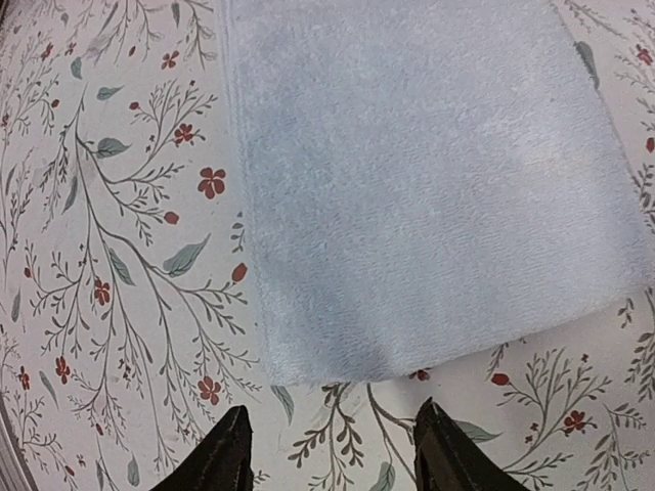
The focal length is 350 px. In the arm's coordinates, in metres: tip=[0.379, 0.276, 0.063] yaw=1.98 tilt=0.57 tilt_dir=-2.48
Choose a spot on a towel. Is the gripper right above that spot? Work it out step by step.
Towel: at (442, 209)
Going straight down, the gripper lands at: (349, 382)
Error right in the image ≈ 0.039 m
Error up in the image ≈ 0.069 m
Image right, in the arm's axes = (cos(yaw), sin(yaw)) = (cos(1.98), sin(1.98)) = (-0.398, 0.917)
Image up, in the arm's axes = (-sin(yaw), cos(yaw)) = (-0.917, -0.398)
Move = error right × image right + error up × image up = 0.039 × (-0.398, 0.917) + 0.069 × (-0.917, -0.398) = (-0.079, 0.008) m
Target = tip + move = (0.379, 0.276) + (-0.079, 0.008) = (0.300, 0.284) m
Distance to move = √((-0.079)² + 0.008²) = 0.079 m
Lined up (within 0.02 m)? 0.079 ≥ 0.02, so no
